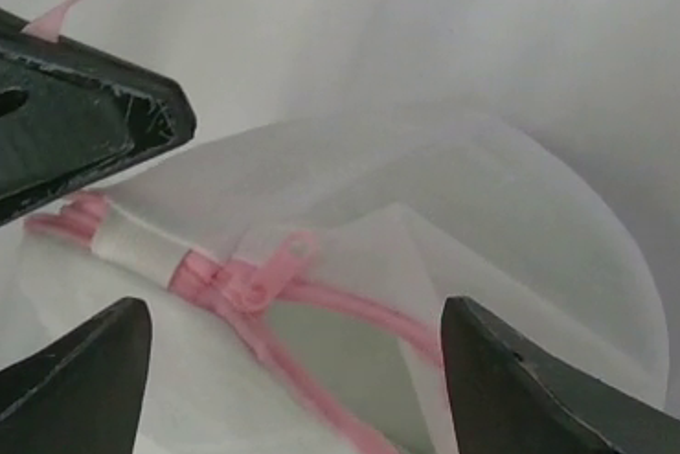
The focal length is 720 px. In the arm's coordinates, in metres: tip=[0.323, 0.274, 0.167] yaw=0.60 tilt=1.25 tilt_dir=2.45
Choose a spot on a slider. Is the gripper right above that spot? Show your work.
Slider: at (245, 283)
Where the gripper would land: (554, 361)
Error right in the image ~ -0.015 m
Error up in the image ~ 0.008 m
Image right, in the arm's axes = (cos(yaw), sin(yaw)) = (cos(0.60), sin(0.60)) = (0.825, 0.565)
Image up, in the arm's axes = (-sin(yaw), cos(yaw)) = (-0.565, 0.825)
Move = error right * image right + error up * image up = -0.015 * (0.825, 0.565) + 0.008 * (-0.565, 0.825) = (-0.017, -0.002) m
Target = tip + move = (0.323, 0.274) + (-0.017, -0.002) = (0.306, 0.272) m
Length of the move = sqrt((-0.017)**2 + (-0.002)**2) = 0.017 m
Lined up (within 0.02 m)? 0.017 < 0.02, so yes
